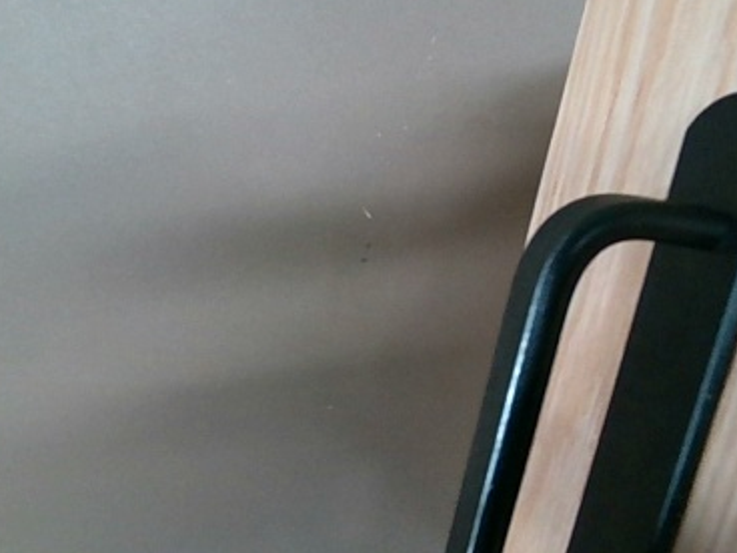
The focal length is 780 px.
Taking depth into account, the black bar handle seen at [507, 439] and point [441, 537] are 13 in apart.
Seen from the camera, of the black bar handle seen at [507, 439] and point [387, 345] the further one is point [387, 345].
distance from point [105, 507] to point [193, 397] is roughly 3 in
